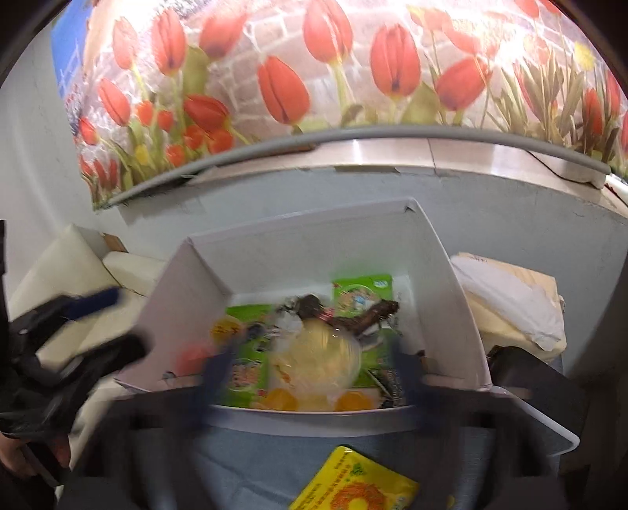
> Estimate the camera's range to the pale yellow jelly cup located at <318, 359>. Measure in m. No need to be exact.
0.24 meters
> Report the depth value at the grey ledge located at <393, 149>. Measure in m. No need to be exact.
0.33 meters
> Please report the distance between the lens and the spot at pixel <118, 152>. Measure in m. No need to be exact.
0.37 meters
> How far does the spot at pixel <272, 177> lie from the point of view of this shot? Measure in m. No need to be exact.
0.37 meters
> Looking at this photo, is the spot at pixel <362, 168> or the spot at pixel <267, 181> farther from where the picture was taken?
the spot at pixel <267, 181>
